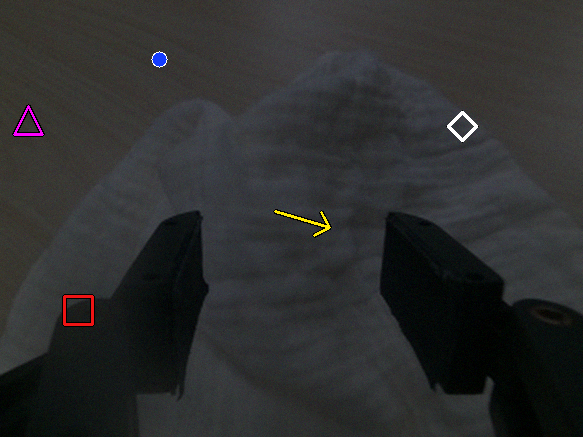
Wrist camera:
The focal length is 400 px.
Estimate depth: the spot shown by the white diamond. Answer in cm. 20.3
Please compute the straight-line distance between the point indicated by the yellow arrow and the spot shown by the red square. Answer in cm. 12.0
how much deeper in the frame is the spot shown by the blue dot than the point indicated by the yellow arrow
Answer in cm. 8.2
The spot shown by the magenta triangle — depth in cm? 23.9
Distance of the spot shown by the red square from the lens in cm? 6.5
